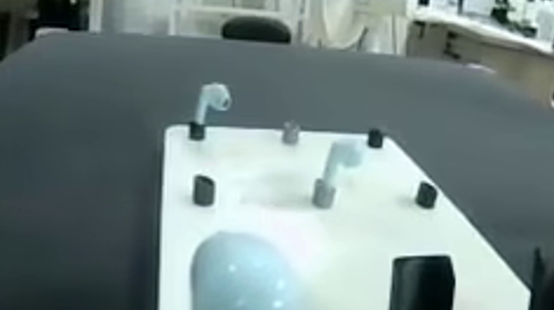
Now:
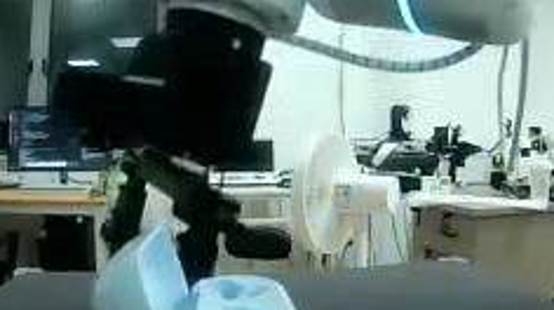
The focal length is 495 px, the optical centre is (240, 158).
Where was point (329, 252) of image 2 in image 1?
[340, 46]
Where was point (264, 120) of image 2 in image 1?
out of view
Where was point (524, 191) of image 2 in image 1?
[530, 31]
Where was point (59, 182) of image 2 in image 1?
out of view
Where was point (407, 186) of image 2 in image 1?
[415, 0]
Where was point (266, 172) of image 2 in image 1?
out of view
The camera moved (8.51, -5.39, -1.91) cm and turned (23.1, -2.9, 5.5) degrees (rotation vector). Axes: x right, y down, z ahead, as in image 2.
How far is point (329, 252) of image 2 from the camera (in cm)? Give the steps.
Same point in image 1: (340, 46)
Lens distortion: small
With the camera's turn undone = (340, 46) rotated by (-23.1, 2.9, -5.5) degrees = (364, 238)
Parallax in x = 364 − 329 = 35 px
Pixels from centre = 364 − 240 = 124 px
Depth = (focal length × move right − pixels from centre × move ahead) / parallax = (495 × 8.51 − 124 × (-1.91)) / 35 = (4212.45 − (-236.84)) / 35 = 4449.29 / 35 = 127.1 cm
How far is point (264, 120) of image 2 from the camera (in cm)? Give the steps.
Same point in image 1: out of view, so can't triangulate
Depth ≈ 272.0 cm
